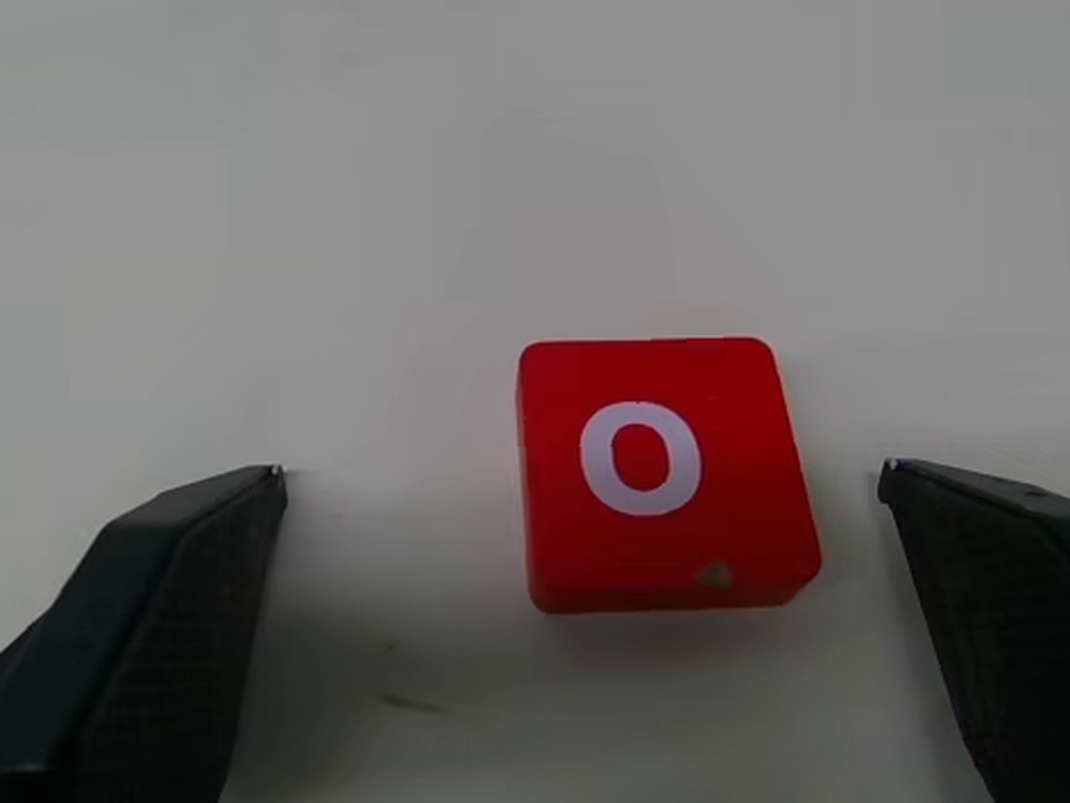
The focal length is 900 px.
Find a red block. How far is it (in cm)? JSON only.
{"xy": [665, 488], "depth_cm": 9.9}
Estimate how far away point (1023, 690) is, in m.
0.08
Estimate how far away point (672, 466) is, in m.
0.10
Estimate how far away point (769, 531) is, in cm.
9.8
